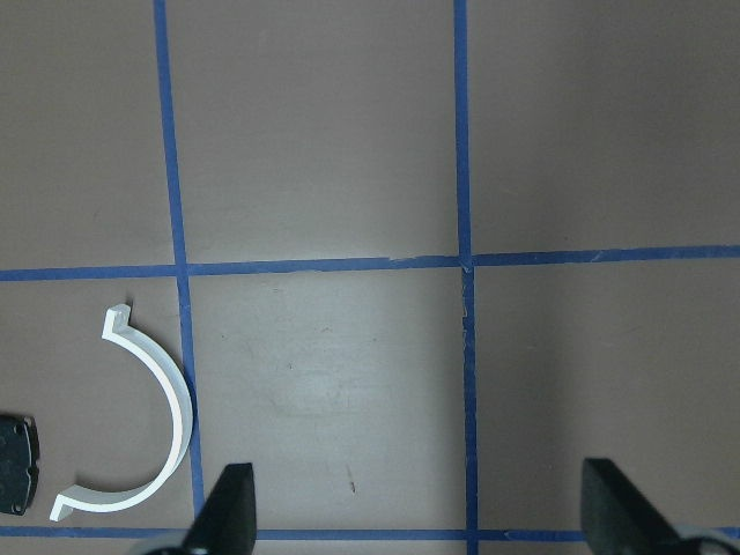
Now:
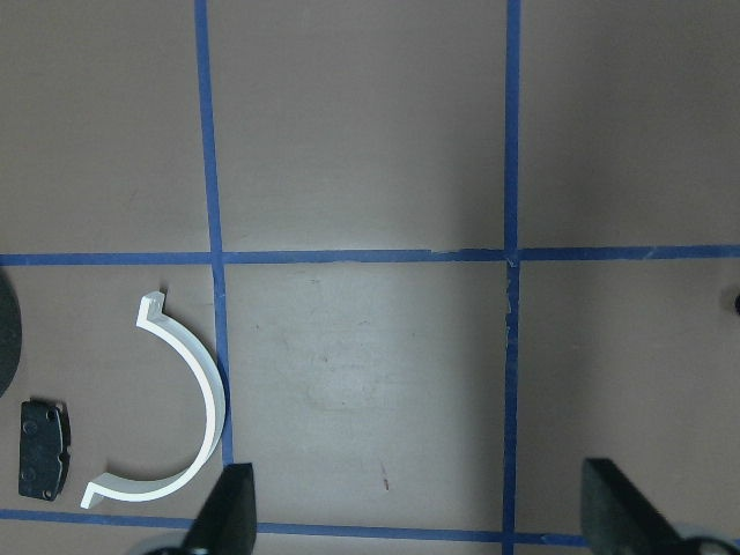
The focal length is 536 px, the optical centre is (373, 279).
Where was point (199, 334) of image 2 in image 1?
[165, 345]
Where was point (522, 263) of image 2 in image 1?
[476, 268]
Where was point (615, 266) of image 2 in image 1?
[564, 269]
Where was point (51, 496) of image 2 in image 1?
[20, 510]
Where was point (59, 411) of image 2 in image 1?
[27, 424]
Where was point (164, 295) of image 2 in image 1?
[130, 307]
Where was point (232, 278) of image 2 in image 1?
[197, 289]
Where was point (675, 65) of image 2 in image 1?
[614, 78]
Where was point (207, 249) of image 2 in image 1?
[171, 261]
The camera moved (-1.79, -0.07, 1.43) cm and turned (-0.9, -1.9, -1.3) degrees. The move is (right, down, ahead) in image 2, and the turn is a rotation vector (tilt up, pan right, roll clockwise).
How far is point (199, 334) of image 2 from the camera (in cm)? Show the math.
In image 1: (165, 345)
Lens distortion: small
Corrected for the turn = (165, 345) rotated by (0.9, 1.9, 1.3) degrees = (184, 331)
Disparity in x = 184 - 199 = -15 px
Pixels from centre = 184 - 373 = -189 px
Depth = (focal length · move right - pixels from centre · move ahead) / disparity = (536 · (-1.79) - (-189) · 1.43) / (-15) = (-959.44 - (-270.27)) / (-15) = -689.17 / (-15) = 45.9 cm
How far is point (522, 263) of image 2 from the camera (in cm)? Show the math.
In image 1: (476, 268)
Lens distortion: small
Corrected for the turn = (476, 268) rotated by (0.9, 1.9, 1.3) degrees = (495, 262)
Disparity in x = 495 - 522 = -27 px
Pixels from centre = 495 - 373 = 122 px
Depth = (focal length · move right - pixels from centre · move ahead) / disparity = (536 · (-1.79) - 122 · 1.43) / (-27) = (-959.44 - 174.46) / (-27) = -1133.9 / (-27) = 42.0 cm
